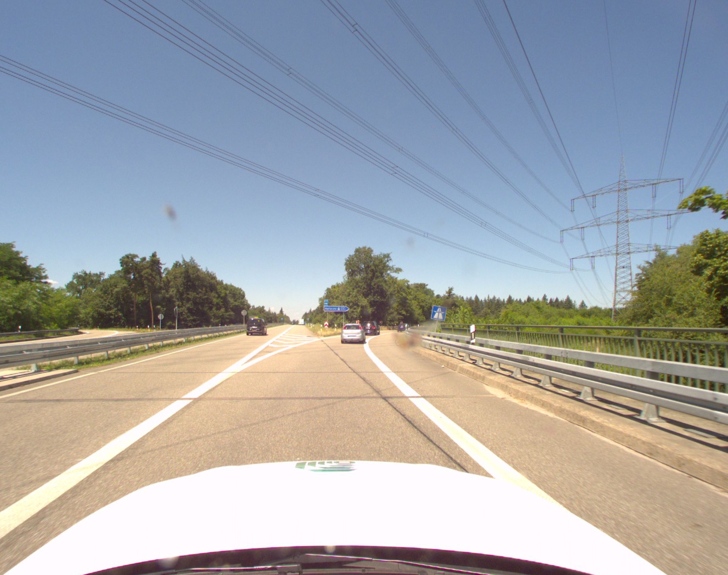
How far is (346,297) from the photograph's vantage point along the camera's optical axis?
66320mm

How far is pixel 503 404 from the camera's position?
276 inches

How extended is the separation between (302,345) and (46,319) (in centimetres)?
4241

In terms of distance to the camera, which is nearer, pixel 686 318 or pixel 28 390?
pixel 28 390

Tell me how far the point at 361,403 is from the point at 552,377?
4.10m

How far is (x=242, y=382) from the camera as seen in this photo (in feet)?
29.5

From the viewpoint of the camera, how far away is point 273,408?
622 cm

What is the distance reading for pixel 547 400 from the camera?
665 cm

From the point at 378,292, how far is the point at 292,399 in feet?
218

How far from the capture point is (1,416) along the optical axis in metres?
5.26

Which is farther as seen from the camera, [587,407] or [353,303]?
[353,303]

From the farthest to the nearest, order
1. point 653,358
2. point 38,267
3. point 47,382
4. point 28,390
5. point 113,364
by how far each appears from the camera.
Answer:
1. point 38,267
2. point 113,364
3. point 47,382
4. point 28,390
5. point 653,358

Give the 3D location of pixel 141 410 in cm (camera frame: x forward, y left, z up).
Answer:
(593, 393, -212)

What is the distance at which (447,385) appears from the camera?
8.96 metres

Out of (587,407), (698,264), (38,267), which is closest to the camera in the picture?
(587,407)

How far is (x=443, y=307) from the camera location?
23.7 meters

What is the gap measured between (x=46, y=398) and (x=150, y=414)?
301 centimetres

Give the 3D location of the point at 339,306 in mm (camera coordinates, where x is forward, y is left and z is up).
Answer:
(57950, 4132, -2981)

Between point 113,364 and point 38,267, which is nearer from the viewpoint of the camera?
point 113,364

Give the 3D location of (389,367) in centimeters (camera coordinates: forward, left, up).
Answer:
(1258, -78, -268)

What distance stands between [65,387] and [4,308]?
39839mm

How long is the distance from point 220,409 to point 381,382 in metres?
4.32

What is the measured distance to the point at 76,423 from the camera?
4955 mm
